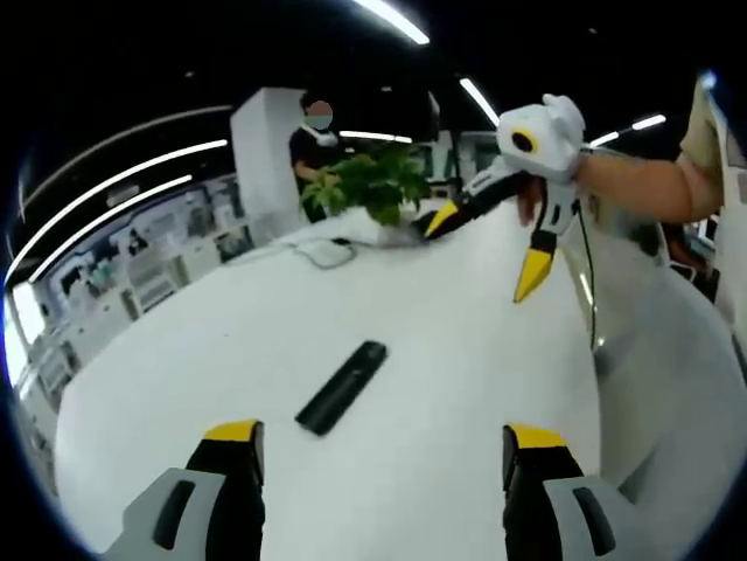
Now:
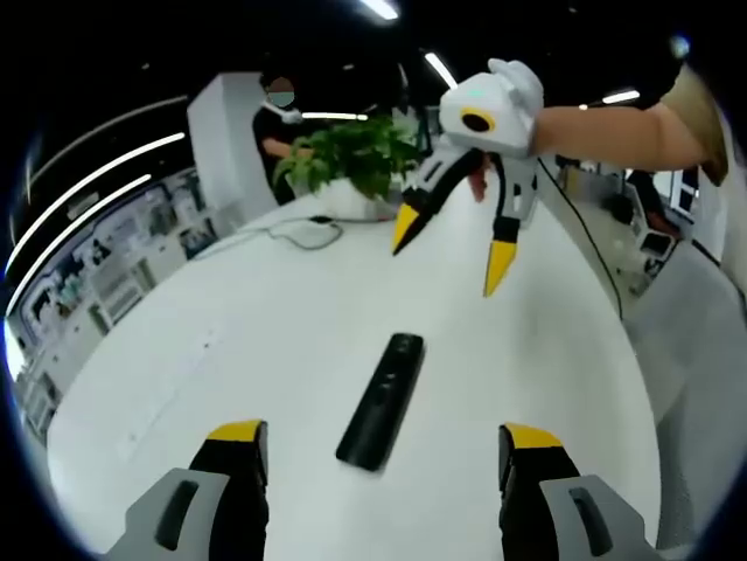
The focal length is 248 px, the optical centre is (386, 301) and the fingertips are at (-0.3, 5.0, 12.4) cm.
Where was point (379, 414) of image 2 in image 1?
[338, 399]
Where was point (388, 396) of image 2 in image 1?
[347, 387]
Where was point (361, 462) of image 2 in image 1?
[312, 428]
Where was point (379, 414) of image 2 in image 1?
[337, 398]
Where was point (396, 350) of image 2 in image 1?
[364, 354]
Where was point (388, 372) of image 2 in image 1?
[355, 369]
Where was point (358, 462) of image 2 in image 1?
[310, 428]
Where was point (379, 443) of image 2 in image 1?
[330, 419]
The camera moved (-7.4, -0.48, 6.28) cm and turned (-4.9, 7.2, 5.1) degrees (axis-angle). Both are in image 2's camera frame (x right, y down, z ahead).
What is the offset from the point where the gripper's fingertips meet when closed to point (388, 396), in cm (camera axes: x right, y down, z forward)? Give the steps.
Same point in image 1: (347, 387)
Lens distortion: small
With the camera's turn undone = (347, 387) rotated by (4.9, -7.2, -5.1) degrees = (323, 370)
Disparity in x = 323 - 388 = -65 px
Pixels from centre = 323 - 386 = -63 px
Depth = (focal length × move right - pixels from centre × move ahead) / disparity = (248 × (-7.4) - (-63) × 6.28) / (-65) = (-1835.2 - (-395.64)) / (-65) = -1439.56 / (-65) = 22.1 cm
Right of the camera ≈ 0.2 cm
Down from the camera ≈ 8.9 cm
Offset = (right, down, depth) - fingertips = (0.2, 8.9, 22.1) - (-0.3, 5.0, 12.4) = (0.5, 3.9, 9.7) cm
Between the fingers? no
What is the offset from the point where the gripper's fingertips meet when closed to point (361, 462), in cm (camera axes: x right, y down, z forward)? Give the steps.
Same point in image 1: (312, 428)
Lens distortion: too large to triangulate
Estimated depth ≈ 16.4 cm
Right of the camera ≈ -2.0 cm
Down from the camera ≈ 12.5 cm
Offset = (right, down, depth) - fingertips = (-2.0, 12.5, 16.4) - (-0.3, 5.0, 12.4) = (-1.7, 7.5, 4.0) cm
Between the fingers? no
